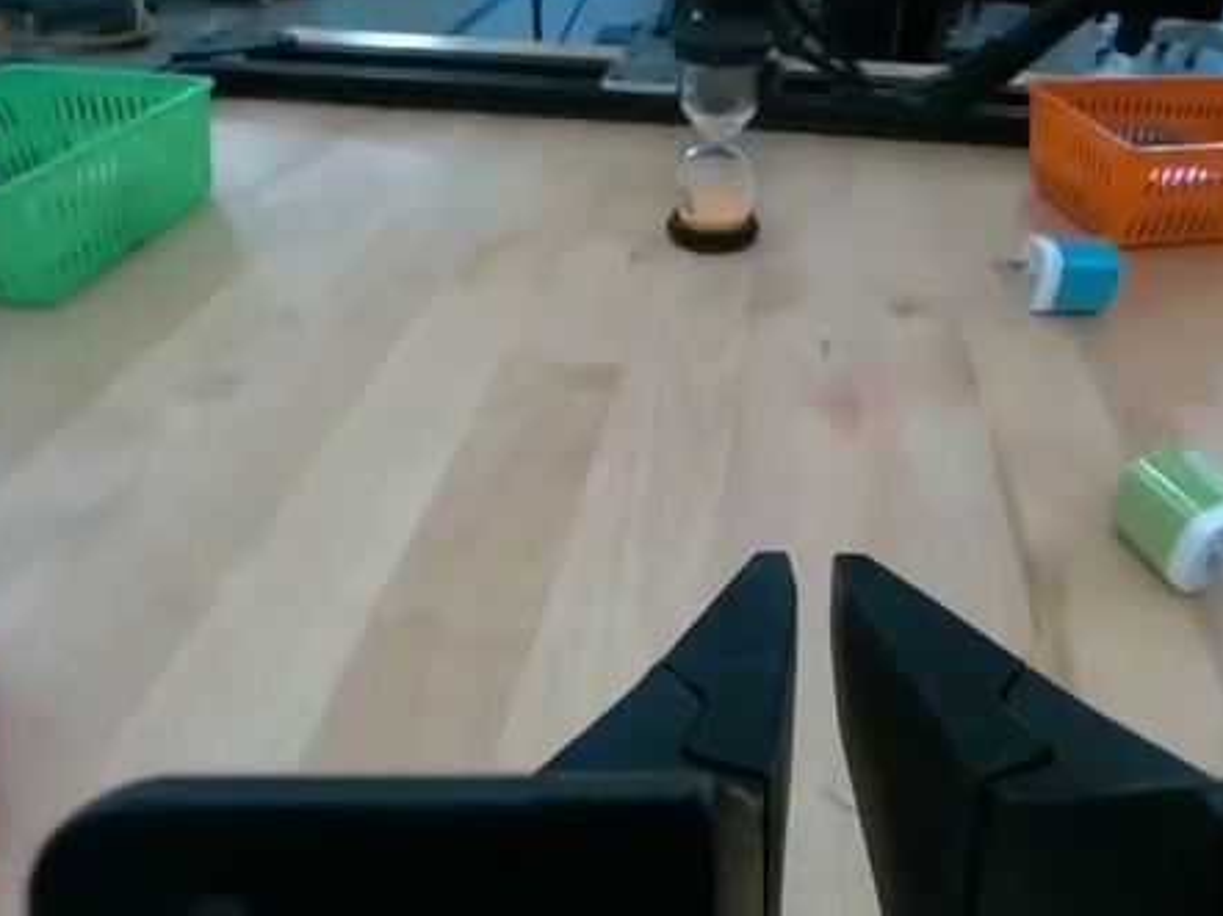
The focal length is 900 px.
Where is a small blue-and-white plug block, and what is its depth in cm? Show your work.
Pixel: (1072, 264)
Edge pixels: (1027, 275), (1119, 275)
Apparent span = 1119 - 1027 = 92 px
Physical span ≈ 3.8 cm
Distance from the camera = focal length × physical span / apparent span = 900 × 3.8 / 92 = 37.2 cm
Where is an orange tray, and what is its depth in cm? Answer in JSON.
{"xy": [1177, 156], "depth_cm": 41.5}
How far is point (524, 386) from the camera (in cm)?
34.2
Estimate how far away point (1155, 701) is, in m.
0.236
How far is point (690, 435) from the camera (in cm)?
32.1
